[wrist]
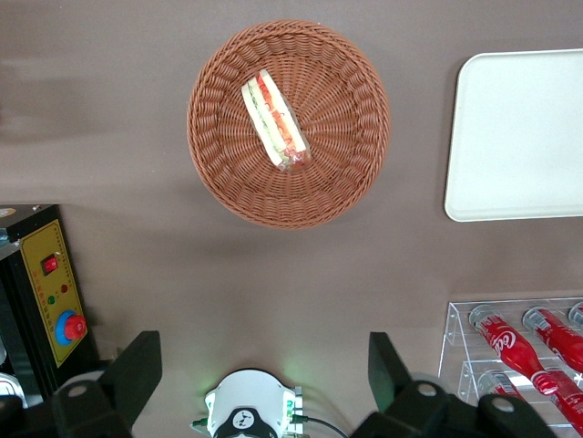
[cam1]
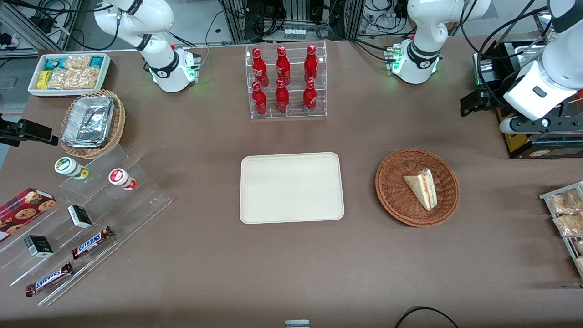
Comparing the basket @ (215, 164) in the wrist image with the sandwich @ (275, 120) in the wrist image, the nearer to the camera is the sandwich.
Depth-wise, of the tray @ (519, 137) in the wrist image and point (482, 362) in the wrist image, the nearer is the tray @ (519, 137) in the wrist image.
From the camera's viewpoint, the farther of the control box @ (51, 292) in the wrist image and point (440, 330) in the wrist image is point (440, 330) in the wrist image.
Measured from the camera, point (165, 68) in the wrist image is 21 inches away.
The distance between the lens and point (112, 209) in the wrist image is 24 inches.
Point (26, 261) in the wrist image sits 20 inches from the camera.
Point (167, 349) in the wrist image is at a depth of 28 inches.
